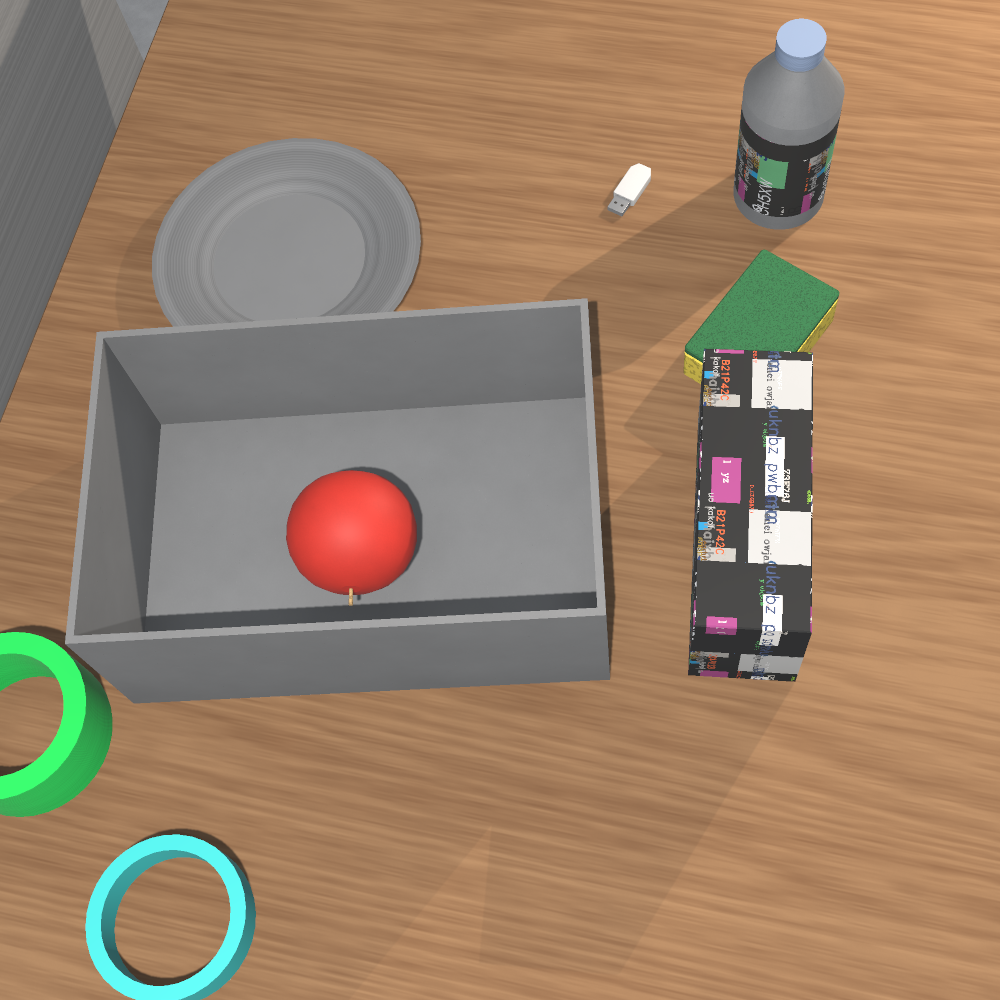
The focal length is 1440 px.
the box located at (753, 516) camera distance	32 inches
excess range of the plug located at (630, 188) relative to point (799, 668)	7 inches
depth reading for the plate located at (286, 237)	41 inches
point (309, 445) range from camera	38 inches
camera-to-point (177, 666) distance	33 inches
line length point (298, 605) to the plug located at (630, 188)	15 inches
